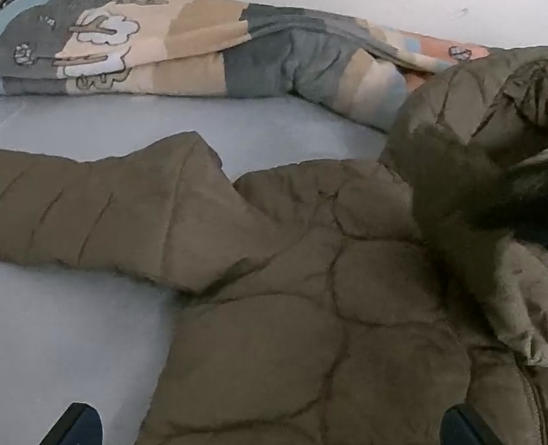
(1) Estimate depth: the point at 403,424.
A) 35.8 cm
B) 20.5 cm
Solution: B) 20.5 cm
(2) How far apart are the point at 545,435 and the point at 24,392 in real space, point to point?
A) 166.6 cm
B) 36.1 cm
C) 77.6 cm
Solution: B) 36.1 cm
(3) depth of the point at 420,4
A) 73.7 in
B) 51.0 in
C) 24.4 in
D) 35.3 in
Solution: D) 35.3 in
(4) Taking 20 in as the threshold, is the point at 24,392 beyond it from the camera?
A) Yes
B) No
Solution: B) No
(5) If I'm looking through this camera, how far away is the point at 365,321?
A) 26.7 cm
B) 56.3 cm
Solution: A) 26.7 cm
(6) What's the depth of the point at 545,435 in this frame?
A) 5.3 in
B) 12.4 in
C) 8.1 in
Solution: C) 8.1 in
